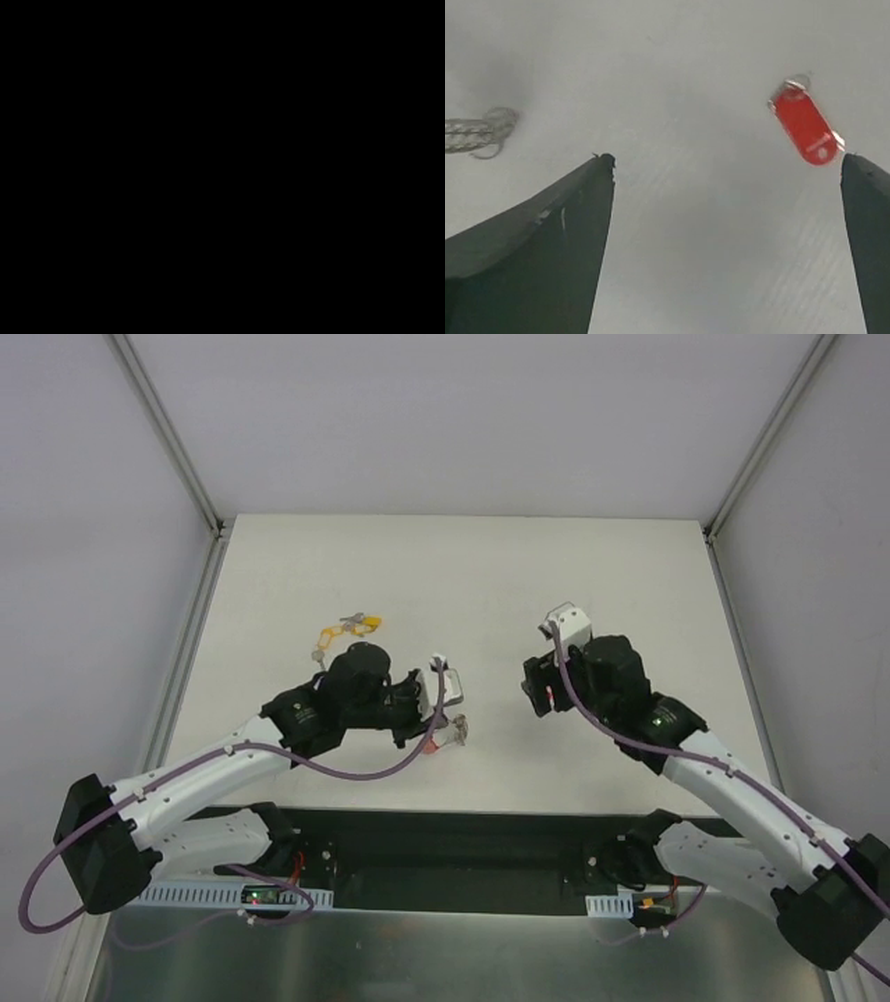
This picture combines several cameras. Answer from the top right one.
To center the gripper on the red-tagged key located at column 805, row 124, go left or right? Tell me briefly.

Right.

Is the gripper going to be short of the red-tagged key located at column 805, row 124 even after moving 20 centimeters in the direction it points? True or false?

False.

